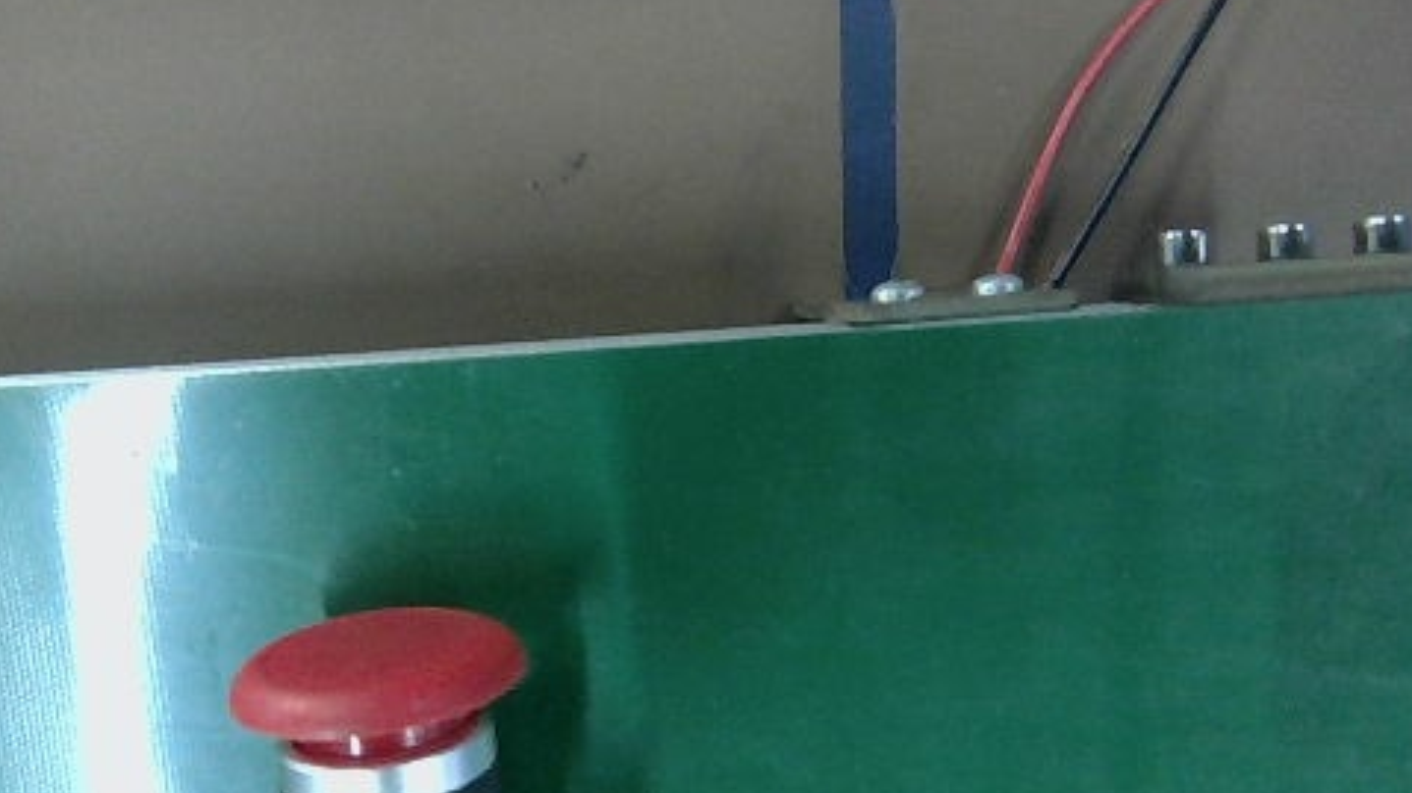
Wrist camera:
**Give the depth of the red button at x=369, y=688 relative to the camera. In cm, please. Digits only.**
17.8

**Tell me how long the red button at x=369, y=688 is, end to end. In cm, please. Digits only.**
4.0

